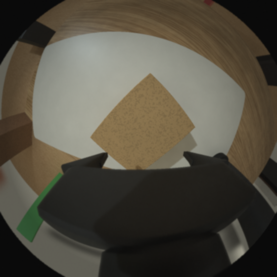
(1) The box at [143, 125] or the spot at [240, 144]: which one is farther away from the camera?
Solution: spot at [240, 144]
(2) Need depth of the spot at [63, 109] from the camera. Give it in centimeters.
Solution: 18.4
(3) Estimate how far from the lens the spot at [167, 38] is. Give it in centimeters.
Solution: 12.4
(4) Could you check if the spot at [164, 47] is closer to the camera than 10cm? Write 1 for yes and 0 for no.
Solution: 0
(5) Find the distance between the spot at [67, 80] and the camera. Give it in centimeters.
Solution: 16.0
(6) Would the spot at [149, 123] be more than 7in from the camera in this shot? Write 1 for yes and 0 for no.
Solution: 0
